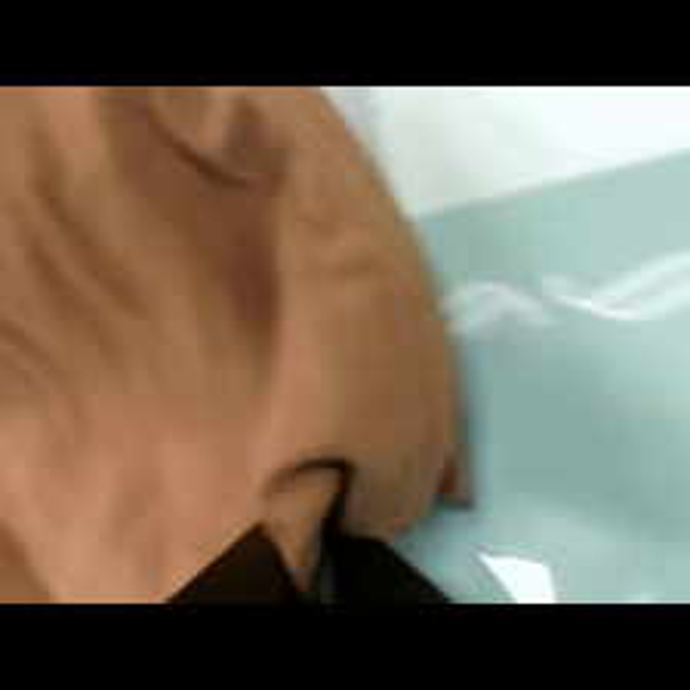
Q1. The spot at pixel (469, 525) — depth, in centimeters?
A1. 15cm

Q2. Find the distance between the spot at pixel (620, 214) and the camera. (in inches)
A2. 4in

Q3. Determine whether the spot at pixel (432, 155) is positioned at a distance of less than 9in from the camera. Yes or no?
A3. yes

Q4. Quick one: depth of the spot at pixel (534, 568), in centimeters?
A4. 15cm

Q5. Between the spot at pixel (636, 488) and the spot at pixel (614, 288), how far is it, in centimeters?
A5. 4cm

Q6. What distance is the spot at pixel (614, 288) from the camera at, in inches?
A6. 4in

